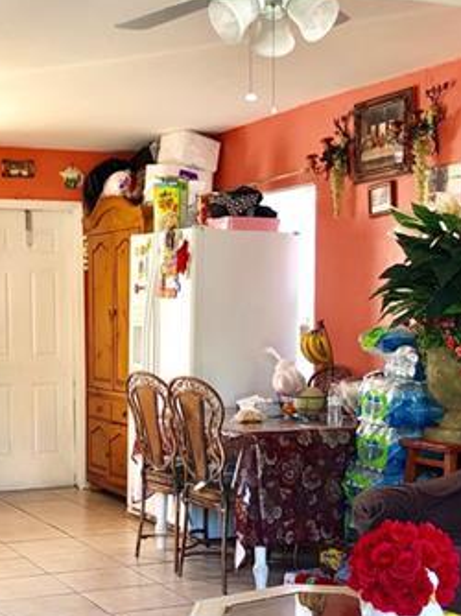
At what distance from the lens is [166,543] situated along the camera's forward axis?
6081mm

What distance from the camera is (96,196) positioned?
25.6ft

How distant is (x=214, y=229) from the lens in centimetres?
613

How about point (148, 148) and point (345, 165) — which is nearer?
point (345, 165)

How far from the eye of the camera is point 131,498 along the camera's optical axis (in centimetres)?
685

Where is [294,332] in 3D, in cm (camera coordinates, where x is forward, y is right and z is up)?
(632, 37, -15)

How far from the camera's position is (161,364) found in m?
6.27

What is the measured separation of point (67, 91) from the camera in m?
5.68

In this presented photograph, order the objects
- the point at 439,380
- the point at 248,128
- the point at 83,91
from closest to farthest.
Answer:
1. the point at 439,380
2. the point at 83,91
3. the point at 248,128

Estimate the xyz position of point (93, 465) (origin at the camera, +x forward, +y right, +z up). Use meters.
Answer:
(7.84, -1.01, -1.16)

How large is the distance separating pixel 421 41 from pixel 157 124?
2.36 meters

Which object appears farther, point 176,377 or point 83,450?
point 83,450

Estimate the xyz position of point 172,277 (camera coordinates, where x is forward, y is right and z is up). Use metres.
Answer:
(6.20, -0.33, 0.17)

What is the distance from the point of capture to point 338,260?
19.4 ft

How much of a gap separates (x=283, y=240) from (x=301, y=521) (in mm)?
1818

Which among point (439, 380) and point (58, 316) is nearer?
point (439, 380)

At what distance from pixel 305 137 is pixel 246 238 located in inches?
25.9

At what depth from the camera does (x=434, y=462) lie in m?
4.55

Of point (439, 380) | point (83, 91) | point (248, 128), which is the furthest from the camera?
point (248, 128)

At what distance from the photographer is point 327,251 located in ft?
19.7

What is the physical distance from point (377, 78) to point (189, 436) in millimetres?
1993

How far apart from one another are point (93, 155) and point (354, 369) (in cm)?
308

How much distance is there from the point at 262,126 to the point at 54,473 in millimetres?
3071
